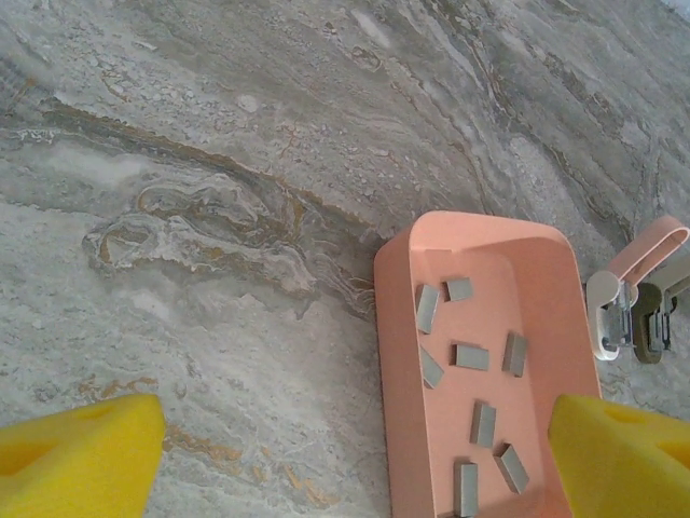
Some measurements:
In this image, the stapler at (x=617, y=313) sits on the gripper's right.
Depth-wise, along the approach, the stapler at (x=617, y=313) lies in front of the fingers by 20 centimetres.
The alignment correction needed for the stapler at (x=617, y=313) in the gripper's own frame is 20 centimetres to the right and 10 centimetres down.
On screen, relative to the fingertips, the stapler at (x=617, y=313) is higher.
